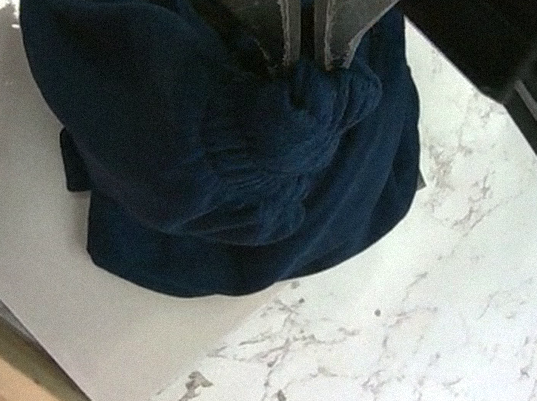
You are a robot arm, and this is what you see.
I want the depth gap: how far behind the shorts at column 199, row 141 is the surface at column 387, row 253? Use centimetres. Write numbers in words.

Thirty-one centimetres

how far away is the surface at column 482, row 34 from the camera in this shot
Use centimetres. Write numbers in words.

Nineteen centimetres

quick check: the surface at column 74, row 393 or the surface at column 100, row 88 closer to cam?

The surface at column 100, row 88

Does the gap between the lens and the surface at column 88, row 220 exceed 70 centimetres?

No

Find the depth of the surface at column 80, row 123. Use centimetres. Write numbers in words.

Eighteen centimetres

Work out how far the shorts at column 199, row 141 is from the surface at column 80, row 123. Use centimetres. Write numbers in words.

Five centimetres

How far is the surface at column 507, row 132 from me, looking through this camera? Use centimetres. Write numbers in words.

Forty-seven centimetres

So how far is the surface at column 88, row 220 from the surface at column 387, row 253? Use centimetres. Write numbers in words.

Twenty-three centimetres

